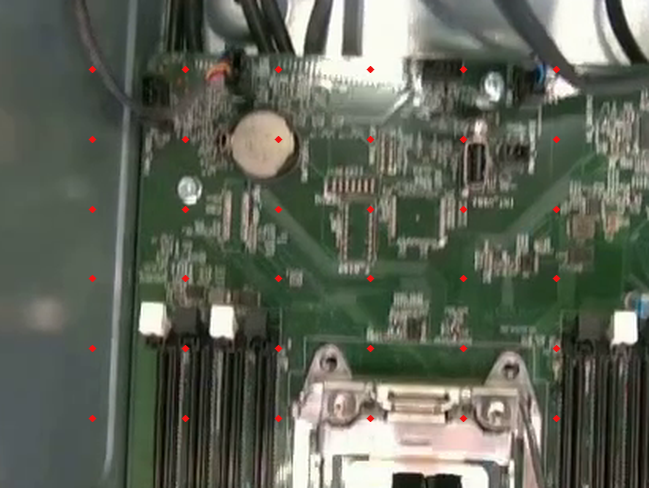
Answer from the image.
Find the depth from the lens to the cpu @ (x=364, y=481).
0.184 m

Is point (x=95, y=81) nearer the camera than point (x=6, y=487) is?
no

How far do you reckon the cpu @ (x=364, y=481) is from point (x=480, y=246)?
0.079 m

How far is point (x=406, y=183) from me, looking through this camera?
0.195 m

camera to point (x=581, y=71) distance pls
0.189 m

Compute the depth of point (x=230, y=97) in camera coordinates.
0.204 m

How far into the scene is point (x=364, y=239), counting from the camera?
0.196 m

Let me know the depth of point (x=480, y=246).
0.191 m

